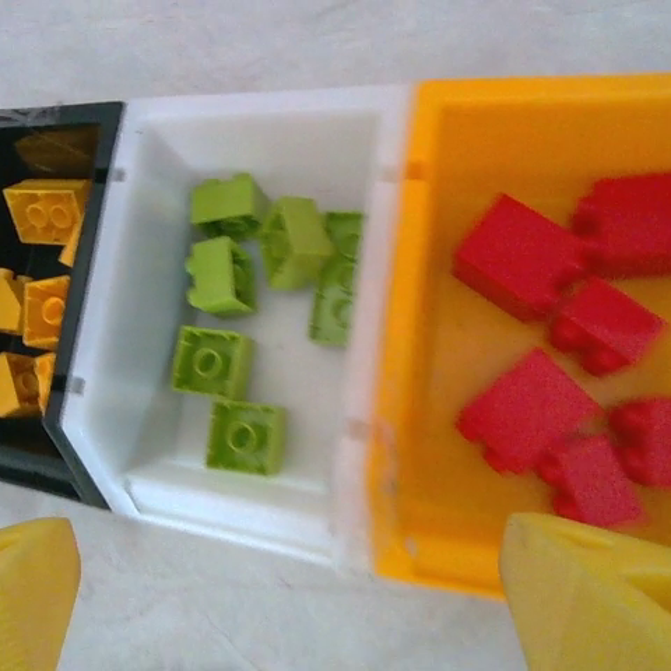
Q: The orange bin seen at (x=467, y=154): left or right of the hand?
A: For the orange bin seen at (x=467, y=154), it's right.
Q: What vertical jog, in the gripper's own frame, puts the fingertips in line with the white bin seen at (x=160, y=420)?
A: For the arm to point straight at the white bin seen at (x=160, y=420), its up/down shift in the gripper's own frame is 8.1 centimetres down.
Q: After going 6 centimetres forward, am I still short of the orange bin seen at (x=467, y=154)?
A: Yes
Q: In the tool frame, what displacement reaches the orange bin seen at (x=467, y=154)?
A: It's 6.9 centimetres right, 4.3 centimetres up and 14.7 centimetres forward.
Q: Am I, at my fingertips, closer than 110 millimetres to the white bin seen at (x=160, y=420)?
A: No
